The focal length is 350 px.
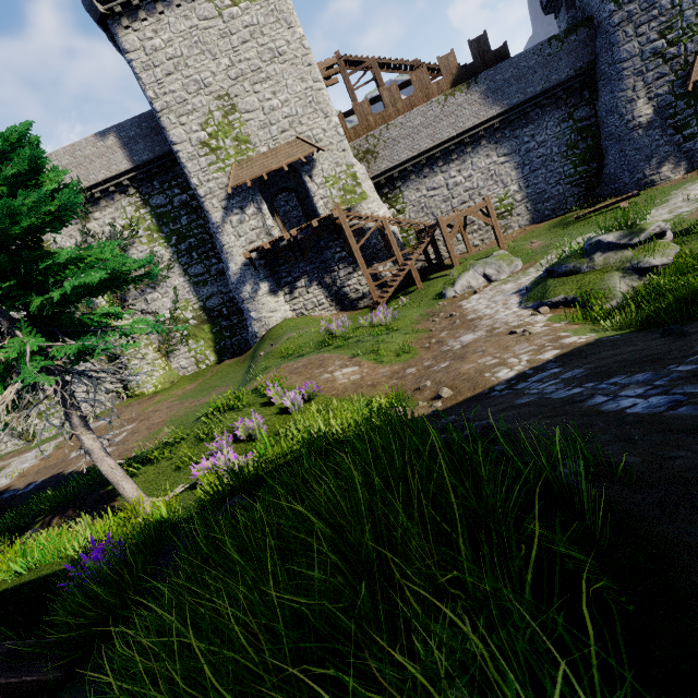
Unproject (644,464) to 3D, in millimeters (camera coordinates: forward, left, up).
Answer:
(1951, -1649, -643)

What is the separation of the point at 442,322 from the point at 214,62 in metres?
20.0

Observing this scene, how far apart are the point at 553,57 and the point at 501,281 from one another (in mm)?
16949

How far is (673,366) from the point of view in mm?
3633

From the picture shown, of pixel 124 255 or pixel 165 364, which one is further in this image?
pixel 165 364

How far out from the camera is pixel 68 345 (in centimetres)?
593

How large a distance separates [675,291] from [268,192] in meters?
21.3

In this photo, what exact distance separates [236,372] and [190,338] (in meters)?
6.18

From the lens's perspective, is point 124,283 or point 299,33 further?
point 299,33

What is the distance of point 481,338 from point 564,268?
3814 mm

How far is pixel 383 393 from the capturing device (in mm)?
9070

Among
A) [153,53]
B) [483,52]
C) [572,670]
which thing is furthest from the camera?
[483,52]

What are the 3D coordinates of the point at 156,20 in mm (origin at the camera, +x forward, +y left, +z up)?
(19156, 10566, 18049)

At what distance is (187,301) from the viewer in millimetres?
25047

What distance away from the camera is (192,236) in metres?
24.2

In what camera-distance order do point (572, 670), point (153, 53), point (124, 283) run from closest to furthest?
point (572, 670)
point (124, 283)
point (153, 53)

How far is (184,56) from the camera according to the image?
774 inches

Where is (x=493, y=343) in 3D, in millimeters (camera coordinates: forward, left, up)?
(8984, -3720, 154)

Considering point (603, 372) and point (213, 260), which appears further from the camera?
point (213, 260)

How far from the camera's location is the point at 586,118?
22.5 metres

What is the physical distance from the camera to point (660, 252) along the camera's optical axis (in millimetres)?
9219

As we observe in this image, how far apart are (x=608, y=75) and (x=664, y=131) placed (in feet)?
15.0

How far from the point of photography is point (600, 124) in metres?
21.6
